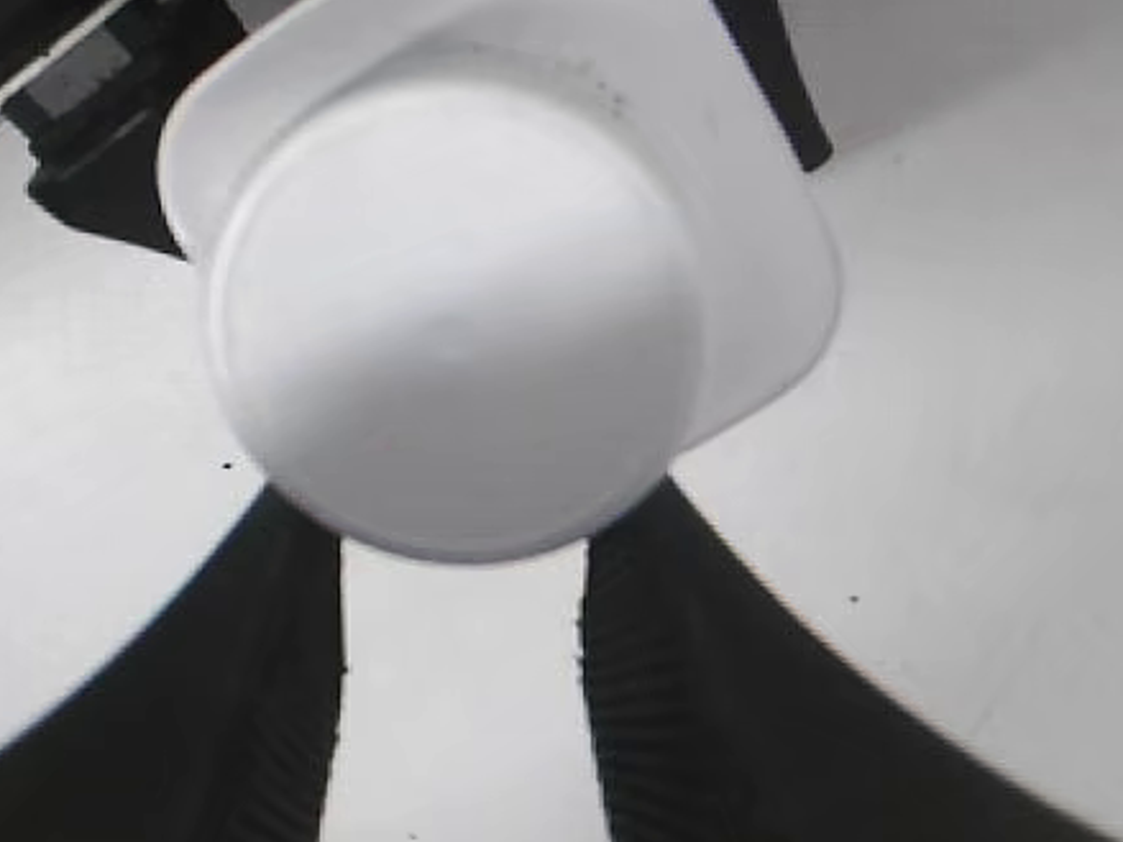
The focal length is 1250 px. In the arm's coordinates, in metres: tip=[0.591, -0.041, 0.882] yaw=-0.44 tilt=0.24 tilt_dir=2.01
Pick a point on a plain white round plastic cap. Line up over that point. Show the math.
Plain white round plastic cap: at (459, 321)
Spot straight below the gripper: (565, 268)
Offset right in the picture ≈ 0.003 m
Offset up in the picture ≈ 0.029 m, ignoring height (the point only appears below the landing spot because of the viewpoint)
Picture right, in the arm's axes = (cos(yaw), sin(yaw)) = (cos(-0.44), sin(-0.44)) = (0.905, -0.426)
Picture up, in the arm's axes = (-sin(yaw), cos(yaw)) = (0.426, 0.905)
Move = offset right × picture right + offset up × picture up = 0.003 × (0.905, -0.426) + 0.029 × (0.426, 0.905) = (0.015, 0.025) m
Target = tip + move = (0.591, -0.041) + (0.015, 0.025) = (0.606, -0.016) m
Length of the move = √(0.015² + 0.025²) = 0.029 m
Lined up to begin with (within 0.02 m)? 0.029 ≥ 0.02, so no
